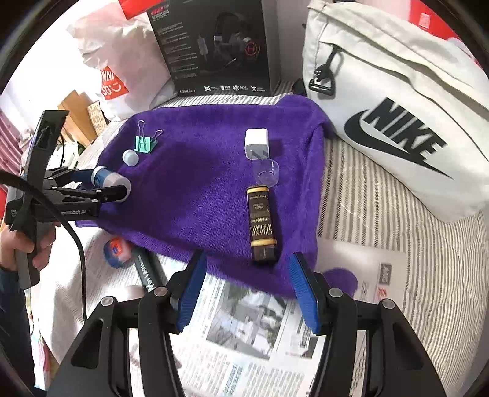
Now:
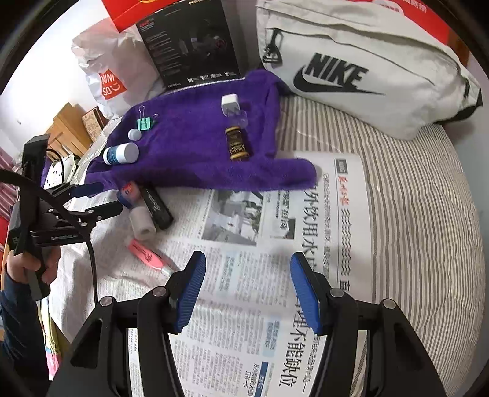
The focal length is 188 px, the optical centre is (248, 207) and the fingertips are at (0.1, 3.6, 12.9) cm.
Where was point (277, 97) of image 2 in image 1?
[324, 149]
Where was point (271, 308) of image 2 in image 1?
out of view
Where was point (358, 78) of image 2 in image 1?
[431, 150]
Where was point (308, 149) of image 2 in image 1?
[351, 239]
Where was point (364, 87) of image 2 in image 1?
[434, 163]
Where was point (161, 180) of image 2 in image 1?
[158, 249]
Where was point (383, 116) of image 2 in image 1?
[440, 198]
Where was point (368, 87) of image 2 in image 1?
[438, 165]
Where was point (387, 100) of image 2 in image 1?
[452, 185]
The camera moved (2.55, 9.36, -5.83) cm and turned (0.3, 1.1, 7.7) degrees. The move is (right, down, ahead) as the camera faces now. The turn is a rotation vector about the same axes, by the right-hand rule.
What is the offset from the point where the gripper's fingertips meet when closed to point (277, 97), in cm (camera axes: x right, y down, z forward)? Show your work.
Match in image 1: (324, 149)
Lens distortion: too large to triangulate
Estimated depth ~ 24.6 cm
Right of the camera ~ 4.4 cm
Down from the camera ~ -16.6 cm
Offset = (right, down, depth) - fingertips = (4.4, -16.6, 24.6) - (0.1, 3.6, 12.9) = (4.3, -20.2, 11.7) cm
If I closed now, would that point be between the fingertips? no
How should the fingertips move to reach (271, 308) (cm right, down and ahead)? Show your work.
Match in image 1: out of view, so can't triangulate
Estimated depth ~ 14.9 cm
Right of the camera ~ 2.1 cm
Down from the camera ~ 8.9 cm
Offset = (right, down, depth) - fingertips = (2.1, 8.9, 14.9) - (0.1, 3.6, 12.9) = (2.0, 5.3, 2.0) cm
If I closed now, would that point be between the fingertips? no
